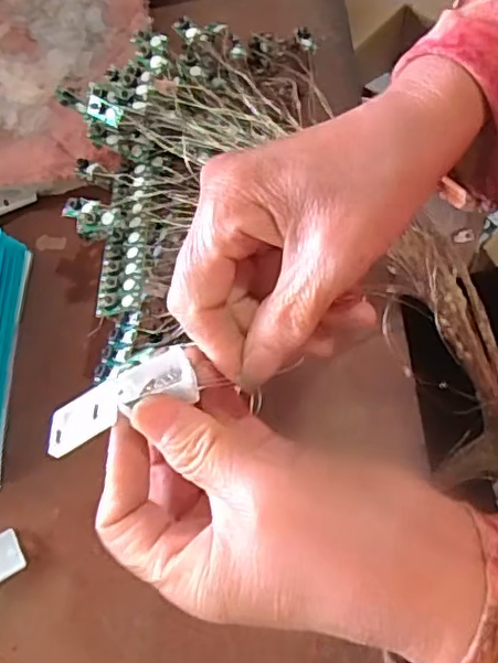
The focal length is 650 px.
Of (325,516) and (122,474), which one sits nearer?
(325,516)

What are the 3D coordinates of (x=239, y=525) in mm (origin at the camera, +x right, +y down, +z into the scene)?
(-3, 59, 211)

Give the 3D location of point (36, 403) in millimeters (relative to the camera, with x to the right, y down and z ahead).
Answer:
(-110, 36, 353)

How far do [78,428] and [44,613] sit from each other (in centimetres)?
12.6

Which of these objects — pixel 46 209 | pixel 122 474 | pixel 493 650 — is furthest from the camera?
pixel 46 209

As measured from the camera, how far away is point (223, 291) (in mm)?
221

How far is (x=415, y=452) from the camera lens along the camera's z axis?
303 millimetres

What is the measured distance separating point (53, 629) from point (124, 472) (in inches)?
5.04

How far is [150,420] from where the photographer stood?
22.2cm

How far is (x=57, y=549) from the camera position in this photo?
328mm

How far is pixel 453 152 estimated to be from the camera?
0.225 m

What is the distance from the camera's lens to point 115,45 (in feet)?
1.299

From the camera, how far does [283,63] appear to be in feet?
1.208

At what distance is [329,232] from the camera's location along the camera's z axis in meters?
0.208

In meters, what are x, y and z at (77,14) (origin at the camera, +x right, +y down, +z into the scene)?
(-0.111, -0.205, 0.402)

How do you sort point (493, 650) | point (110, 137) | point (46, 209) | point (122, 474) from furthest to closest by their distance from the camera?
point (46, 209) > point (110, 137) > point (122, 474) > point (493, 650)

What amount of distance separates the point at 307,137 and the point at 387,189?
1.30 inches

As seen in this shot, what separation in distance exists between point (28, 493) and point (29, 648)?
0.066 meters

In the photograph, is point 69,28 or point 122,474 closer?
point 122,474

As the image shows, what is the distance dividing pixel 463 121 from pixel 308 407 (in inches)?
6.04

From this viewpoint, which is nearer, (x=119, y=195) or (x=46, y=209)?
(x=119, y=195)

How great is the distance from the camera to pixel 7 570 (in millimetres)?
323

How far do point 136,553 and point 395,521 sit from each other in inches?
3.43
